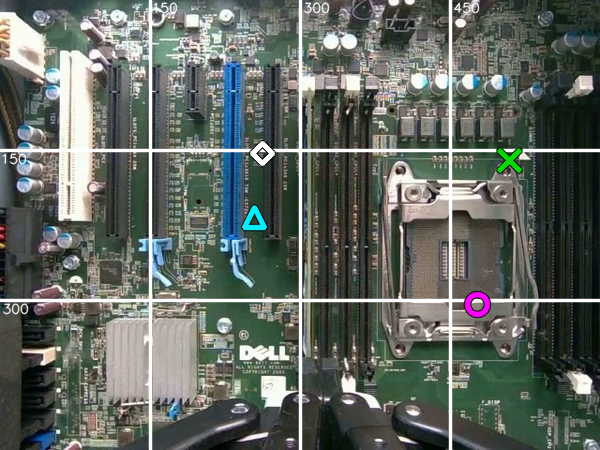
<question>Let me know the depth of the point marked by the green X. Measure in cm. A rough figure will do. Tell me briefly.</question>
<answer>Looks like 20 centimetres.</answer>
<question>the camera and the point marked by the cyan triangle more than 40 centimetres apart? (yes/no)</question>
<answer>no</answer>
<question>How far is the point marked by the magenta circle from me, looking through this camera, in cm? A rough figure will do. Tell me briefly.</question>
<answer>It's roughly 19 centimetres from the lens.</answer>
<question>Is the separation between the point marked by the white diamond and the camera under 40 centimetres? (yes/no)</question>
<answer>yes</answer>
